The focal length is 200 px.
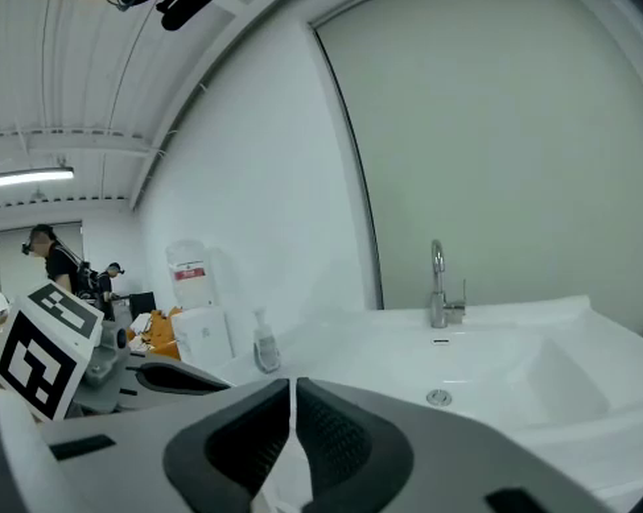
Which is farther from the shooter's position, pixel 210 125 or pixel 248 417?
pixel 210 125

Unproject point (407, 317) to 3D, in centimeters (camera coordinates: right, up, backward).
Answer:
(29.6, -19.9, -64.9)

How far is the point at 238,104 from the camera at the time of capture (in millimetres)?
1140

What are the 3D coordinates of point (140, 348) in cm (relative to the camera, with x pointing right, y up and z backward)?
(-213.4, -105.8, -164.4)

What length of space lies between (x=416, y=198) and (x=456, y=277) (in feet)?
1.124

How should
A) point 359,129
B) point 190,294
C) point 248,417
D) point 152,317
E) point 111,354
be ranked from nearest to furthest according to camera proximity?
point 248,417 < point 111,354 < point 359,129 < point 190,294 < point 152,317

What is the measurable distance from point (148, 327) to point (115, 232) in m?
2.236

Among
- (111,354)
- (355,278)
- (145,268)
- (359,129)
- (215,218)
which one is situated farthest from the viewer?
(145,268)

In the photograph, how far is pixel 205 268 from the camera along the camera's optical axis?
1.238 meters

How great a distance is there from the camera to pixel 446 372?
0.473m

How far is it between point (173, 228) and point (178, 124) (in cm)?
120.7

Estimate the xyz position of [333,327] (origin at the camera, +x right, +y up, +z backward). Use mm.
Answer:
(50, -271, -741)

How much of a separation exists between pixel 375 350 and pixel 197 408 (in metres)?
0.635

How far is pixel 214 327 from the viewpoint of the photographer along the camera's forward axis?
1168mm

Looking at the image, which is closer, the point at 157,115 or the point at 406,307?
the point at 406,307

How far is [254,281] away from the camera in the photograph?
1.098m

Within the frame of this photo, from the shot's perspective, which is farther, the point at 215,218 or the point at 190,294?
the point at 215,218

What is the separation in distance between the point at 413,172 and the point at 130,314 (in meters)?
3.928

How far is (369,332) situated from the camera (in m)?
0.661

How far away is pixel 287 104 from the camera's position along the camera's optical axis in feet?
3.022

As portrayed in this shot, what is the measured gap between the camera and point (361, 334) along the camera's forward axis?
0.668 metres

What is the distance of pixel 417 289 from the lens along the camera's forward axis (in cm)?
79.0

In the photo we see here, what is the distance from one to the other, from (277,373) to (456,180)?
902mm
